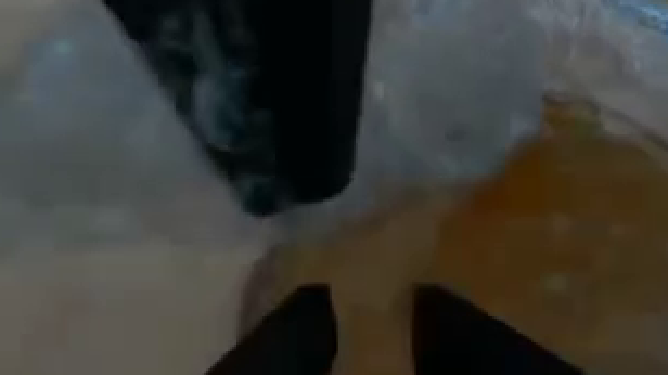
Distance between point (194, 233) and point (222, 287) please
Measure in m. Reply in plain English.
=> 0.019 m or so.
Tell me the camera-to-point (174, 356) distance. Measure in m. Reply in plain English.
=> Its depth is about 0.208 m.
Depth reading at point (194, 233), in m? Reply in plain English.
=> About 0.216 m.
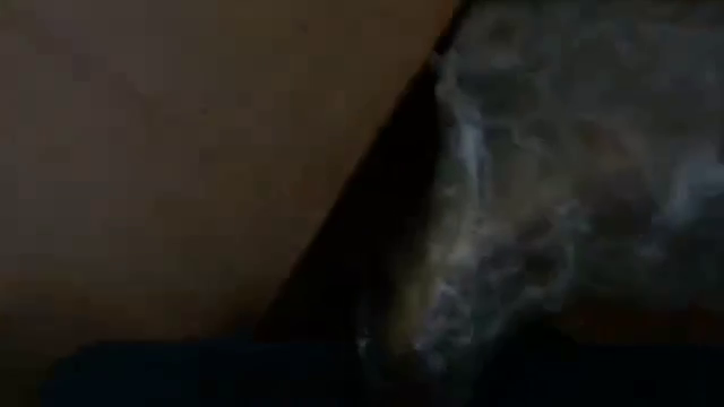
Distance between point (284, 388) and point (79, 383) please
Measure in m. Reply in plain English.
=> 0.019 m or so.
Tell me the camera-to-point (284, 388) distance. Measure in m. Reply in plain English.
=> Its depth is about 0.034 m.
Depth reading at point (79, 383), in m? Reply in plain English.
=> About 0.034 m.
